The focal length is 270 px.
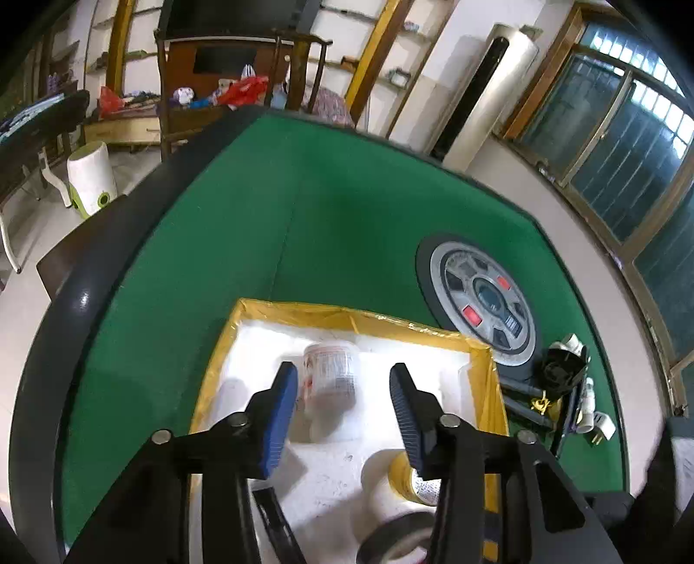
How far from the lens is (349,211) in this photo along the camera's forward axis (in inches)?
12.35

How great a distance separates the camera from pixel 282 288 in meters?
0.216

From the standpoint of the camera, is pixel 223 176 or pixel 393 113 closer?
pixel 223 176

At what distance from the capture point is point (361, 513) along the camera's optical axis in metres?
0.126

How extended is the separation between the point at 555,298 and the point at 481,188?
1.170ft

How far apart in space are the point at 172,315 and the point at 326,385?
12.4 centimetres

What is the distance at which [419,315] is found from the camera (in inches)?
9.83

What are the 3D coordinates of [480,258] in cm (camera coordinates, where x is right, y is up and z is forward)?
(20.8, 6.1, 36.1)

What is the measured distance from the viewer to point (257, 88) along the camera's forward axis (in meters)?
1.294

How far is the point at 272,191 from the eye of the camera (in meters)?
0.290

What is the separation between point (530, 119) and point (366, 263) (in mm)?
2190

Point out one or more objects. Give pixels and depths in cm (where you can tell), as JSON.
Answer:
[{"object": "black tape roll", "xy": [400, 543]}, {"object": "white labelled jar", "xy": [330, 372], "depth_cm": 14.6}, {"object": "round grey control panel", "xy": [481, 299], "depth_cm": 29.9}, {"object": "yellow tape roll", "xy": [411, 481], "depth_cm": 12.2}]

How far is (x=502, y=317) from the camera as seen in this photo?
29.5 cm

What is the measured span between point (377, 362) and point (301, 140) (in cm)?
40.8

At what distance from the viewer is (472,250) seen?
36.4 cm

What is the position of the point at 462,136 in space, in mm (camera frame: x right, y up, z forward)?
(850, 1163, 1496)

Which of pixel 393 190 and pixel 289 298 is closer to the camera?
pixel 289 298

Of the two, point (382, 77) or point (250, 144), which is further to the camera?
point (382, 77)
